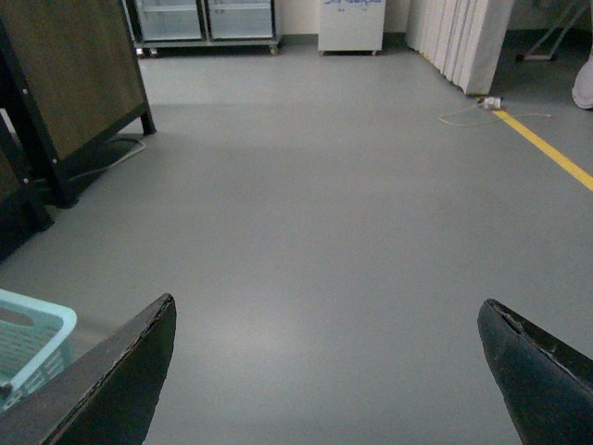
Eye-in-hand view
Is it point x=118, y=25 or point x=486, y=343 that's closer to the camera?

Point x=486, y=343

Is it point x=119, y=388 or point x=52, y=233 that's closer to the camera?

Point x=119, y=388

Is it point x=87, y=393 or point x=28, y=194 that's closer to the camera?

Point x=87, y=393

